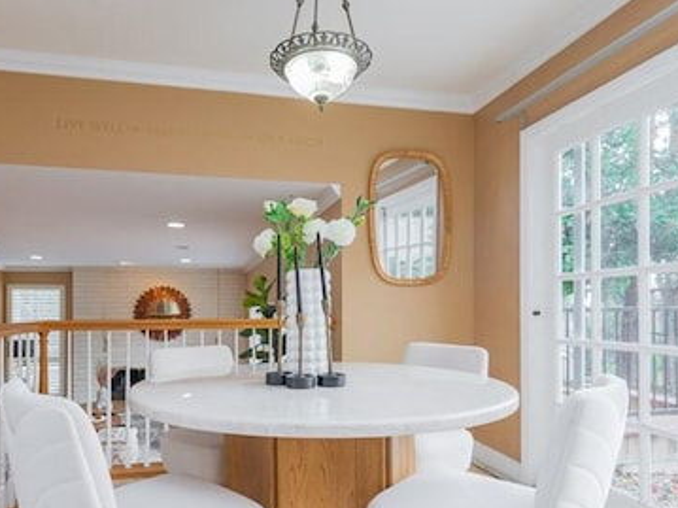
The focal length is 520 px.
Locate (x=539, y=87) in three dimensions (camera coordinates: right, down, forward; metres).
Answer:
(1.03, -0.84, 2.89)

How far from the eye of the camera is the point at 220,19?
2.49 m

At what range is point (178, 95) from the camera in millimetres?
2969

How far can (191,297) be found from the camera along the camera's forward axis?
8.86 metres

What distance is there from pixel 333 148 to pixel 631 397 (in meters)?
2.05

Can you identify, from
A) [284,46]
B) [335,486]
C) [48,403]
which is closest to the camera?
[48,403]

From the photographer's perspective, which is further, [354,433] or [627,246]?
[627,246]

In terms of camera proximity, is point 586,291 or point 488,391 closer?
point 488,391

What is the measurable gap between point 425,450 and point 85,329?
194 cm

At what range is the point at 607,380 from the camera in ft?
4.04

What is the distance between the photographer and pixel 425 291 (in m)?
3.27

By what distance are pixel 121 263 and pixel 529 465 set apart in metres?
6.87

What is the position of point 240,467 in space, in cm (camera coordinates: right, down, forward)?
(-31, 67, 152)

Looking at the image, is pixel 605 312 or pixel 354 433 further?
pixel 605 312

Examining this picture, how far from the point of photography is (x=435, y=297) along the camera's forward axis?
129 inches

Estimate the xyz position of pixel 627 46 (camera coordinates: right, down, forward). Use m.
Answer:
(1.19, -0.84, 2.34)

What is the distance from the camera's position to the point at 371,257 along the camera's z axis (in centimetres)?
322

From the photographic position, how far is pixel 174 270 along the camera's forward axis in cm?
888

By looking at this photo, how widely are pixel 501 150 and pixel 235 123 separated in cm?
157

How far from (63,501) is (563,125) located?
2705 millimetres

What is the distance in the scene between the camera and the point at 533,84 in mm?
2949

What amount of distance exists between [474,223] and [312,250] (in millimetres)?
1890

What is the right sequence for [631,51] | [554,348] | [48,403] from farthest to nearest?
[554,348], [631,51], [48,403]
